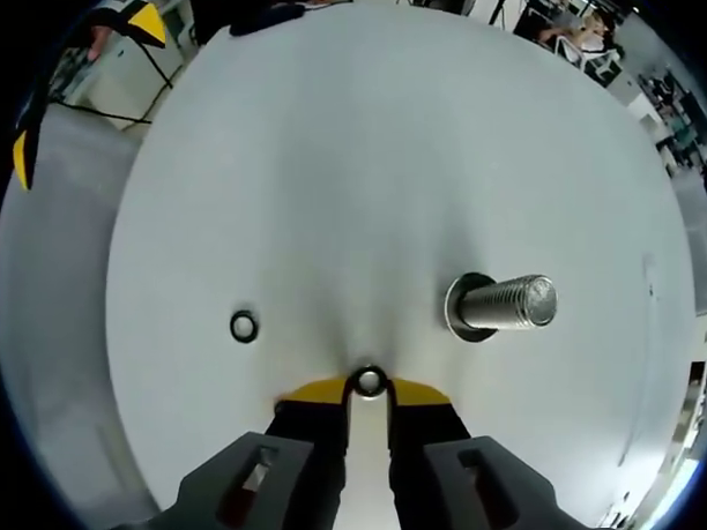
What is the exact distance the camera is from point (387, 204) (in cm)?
14.0

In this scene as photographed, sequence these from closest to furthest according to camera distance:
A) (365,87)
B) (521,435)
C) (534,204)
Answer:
(521,435), (534,204), (365,87)

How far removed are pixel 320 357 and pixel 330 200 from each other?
0.089 metres

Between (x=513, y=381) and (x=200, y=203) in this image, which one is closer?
(x=513, y=381)

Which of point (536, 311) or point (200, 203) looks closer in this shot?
point (536, 311)

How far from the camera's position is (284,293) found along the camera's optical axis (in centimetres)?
13.0

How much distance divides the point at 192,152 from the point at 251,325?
14.8cm

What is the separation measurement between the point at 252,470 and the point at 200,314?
0.358 ft

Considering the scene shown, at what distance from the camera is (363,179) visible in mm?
144

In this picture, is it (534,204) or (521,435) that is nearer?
(521,435)

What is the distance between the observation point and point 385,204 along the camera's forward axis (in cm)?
14.0

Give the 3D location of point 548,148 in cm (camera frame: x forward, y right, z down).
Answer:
(15.4, 17.8, -11.1)

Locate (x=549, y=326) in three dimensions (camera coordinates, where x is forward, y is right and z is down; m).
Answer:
(0.123, 0.132, 0.040)

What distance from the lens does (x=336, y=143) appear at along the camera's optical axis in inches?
5.90

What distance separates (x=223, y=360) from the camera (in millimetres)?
123

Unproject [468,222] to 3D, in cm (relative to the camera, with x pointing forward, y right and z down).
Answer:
(13.8, 7.0, -2.7)

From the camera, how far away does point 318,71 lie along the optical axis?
0.556ft

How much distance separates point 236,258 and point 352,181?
84mm

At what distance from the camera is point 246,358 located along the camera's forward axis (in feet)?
0.403

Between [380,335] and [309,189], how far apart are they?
0.094 meters

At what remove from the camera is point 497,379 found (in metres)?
0.118

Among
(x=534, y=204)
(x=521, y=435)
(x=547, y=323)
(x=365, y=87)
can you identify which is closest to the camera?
(x=547, y=323)
